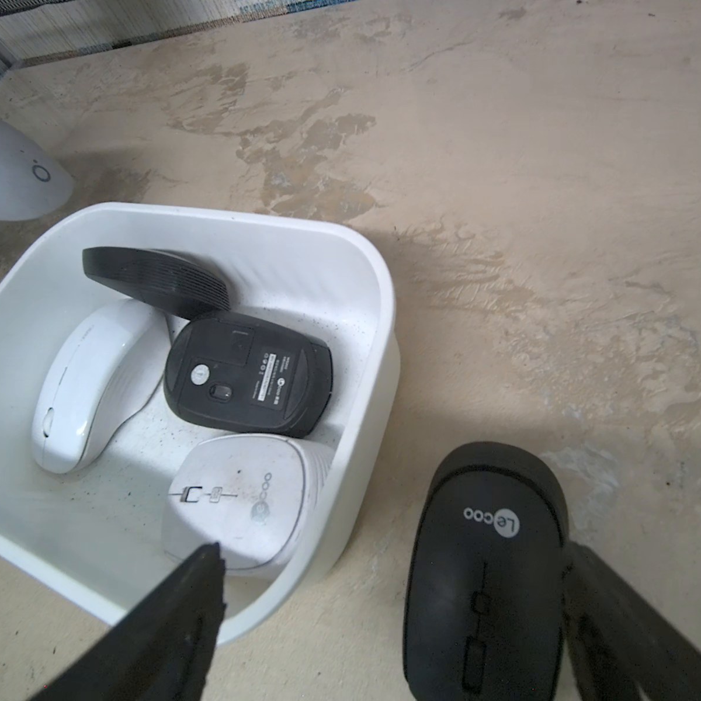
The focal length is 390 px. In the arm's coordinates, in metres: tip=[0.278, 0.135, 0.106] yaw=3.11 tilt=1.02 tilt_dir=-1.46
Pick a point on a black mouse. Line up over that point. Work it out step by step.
Black mouse: at (482, 629)
Spot straight below the gripper: (433, 583)
Error right in the image ≈ 0.017 m
Error up in the image ≈ -0.013 m
Image right, in the arm's axes = (cos(yaw), sin(yaw)) = (cos(3.11), sin(3.11)) = (-1.000, 0.032)
Image up, in the arm's axes = (-sin(yaw), cos(yaw)) = (-0.032, -1.000)
Move = error right * image right + error up * image up = 0.017 * (-1.000, 0.032) + (-0.013) * (-0.032, -1.000) = (-0.017, 0.014) m
New position = tip + move = (0.278, 0.135) + (-0.017, 0.014) = (0.261, 0.149) m
Length of the move = sqrt((-0.017)^2 + 0.014^2) = 0.022 m
Already lined up (within 0.02 m)? 0.022 >= 0.02, so no
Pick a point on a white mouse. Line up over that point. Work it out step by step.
White mouse: at (108, 366)
Spot straight below the gripper: (433, 583)
Error right in the image ≈ -0.188 m
Error up in the image ≈ 0.105 m
Image right, in the arm's axes = (cos(yaw), sin(yaw)) = (cos(3.11), sin(3.11)) = (-1.000, 0.032)
Image up, in the arm's axes = (-sin(yaw), cos(yaw)) = (-0.032, -1.000)
Move = error right * image right + error up * image up = -0.188 * (-1.000, 0.032) + 0.105 * (-0.032, -1.000) = (0.185, -0.111) m
New position = tip + move = (0.278, 0.135) + (0.185, -0.111) = (0.463, 0.024) m
Length of the move = sqrt(0.185^2 + (-0.111)^2) = 0.216 m
Already lined up (within 0.02 m)? 0.216 >= 0.02, so no
